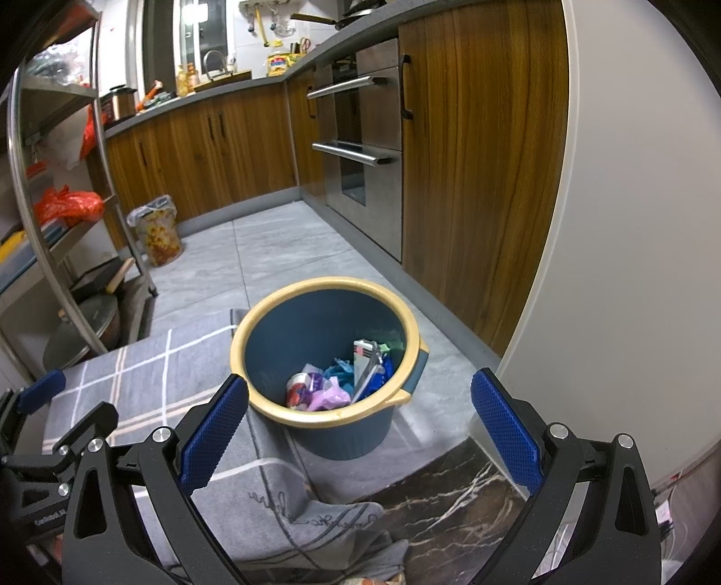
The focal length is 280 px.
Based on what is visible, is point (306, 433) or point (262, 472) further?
point (306, 433)

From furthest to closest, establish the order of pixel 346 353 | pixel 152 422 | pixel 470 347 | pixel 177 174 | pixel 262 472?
pixel 177 174 > pixel 470 347 > pixel 346 353 > pixel 152 422 > pixel 262 472

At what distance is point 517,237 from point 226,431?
17.59 inches

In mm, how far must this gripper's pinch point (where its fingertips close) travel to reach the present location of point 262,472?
221

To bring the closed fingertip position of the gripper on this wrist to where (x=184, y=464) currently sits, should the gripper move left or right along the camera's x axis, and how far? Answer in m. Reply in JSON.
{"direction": "left", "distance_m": 0.051}

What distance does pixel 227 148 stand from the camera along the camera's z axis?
1221 millimetres

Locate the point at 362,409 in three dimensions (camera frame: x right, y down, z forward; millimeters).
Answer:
(2, 119, 277)

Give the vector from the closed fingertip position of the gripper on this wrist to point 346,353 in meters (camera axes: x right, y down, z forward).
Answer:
(-0.031, 0.074, 0.413)

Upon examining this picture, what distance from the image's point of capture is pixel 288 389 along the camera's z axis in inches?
18.28

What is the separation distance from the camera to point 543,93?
0.231 m

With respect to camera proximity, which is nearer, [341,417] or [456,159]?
[341,417]

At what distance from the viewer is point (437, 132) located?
45.2 cm

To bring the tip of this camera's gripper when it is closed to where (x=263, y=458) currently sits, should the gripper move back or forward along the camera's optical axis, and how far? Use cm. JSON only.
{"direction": "forward", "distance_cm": 13.1}

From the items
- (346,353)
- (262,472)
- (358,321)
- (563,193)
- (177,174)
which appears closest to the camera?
(563,193)

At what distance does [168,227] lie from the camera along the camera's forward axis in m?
1.086

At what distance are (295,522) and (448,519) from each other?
0.308 m

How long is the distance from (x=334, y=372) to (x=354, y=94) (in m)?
0.742

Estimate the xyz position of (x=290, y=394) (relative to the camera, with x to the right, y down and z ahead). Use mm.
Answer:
(-121, 167, 446)

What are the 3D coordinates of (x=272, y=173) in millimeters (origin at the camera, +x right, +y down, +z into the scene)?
(-513, -715, 1439)

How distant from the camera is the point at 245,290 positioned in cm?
92.2

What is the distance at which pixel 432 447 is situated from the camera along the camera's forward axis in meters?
0.473

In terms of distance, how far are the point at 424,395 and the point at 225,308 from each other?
0.681 metres

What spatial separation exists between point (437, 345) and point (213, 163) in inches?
56.10

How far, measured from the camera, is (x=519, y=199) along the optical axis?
0.354 metres

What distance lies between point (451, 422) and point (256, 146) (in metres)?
1.546

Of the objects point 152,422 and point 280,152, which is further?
point 280,152

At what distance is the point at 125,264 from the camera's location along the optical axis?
711 mm
